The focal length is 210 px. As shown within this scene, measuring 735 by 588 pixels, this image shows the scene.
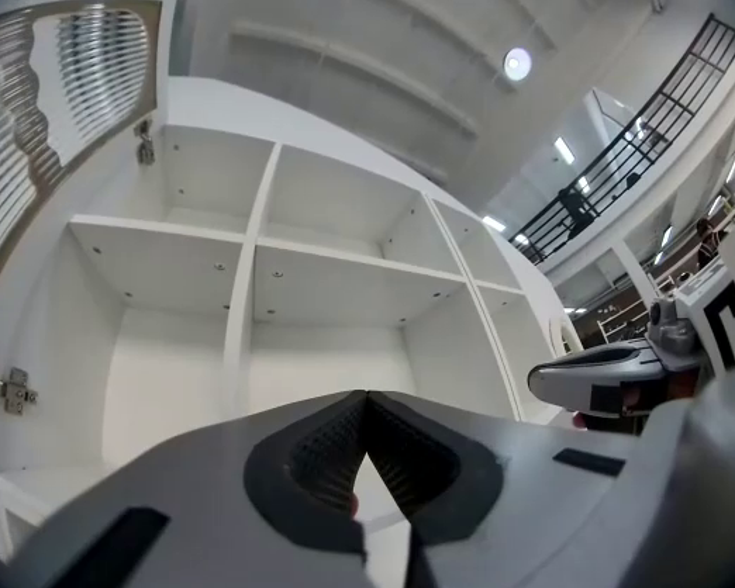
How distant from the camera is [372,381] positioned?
0.47 m

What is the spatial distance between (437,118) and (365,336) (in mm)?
4829

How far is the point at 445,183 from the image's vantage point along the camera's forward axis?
189.00 inches

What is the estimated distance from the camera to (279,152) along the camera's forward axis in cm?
36.2

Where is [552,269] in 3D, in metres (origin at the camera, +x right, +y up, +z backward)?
(3.094, 0.389, -2.904)

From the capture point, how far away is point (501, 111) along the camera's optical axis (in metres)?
2.99

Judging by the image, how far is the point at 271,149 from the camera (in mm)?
390

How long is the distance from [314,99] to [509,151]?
3.96m

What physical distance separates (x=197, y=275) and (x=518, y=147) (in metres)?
5.42

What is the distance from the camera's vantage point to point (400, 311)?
0.48 m

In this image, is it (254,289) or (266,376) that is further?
(266,376)

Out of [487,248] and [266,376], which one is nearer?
[266,376]

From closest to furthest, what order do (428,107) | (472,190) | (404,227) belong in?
(404,227) < (428,107) < (472,190)

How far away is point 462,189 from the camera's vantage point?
15.192 feet

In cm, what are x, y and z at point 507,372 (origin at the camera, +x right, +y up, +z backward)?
(24.8, -14.0, -32.9)

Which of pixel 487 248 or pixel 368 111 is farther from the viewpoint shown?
pixel 368 111

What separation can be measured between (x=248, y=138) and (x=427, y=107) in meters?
4.55

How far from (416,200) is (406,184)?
0.196 ft

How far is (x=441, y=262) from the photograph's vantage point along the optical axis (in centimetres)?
47.7

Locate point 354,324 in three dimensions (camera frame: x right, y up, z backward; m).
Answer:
(-0.032, -0.073, -0.505)

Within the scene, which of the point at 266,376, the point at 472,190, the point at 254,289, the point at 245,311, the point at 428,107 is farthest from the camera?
the point at 472,190

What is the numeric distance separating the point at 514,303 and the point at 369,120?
4385 millimetres

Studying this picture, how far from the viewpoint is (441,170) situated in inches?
175.60
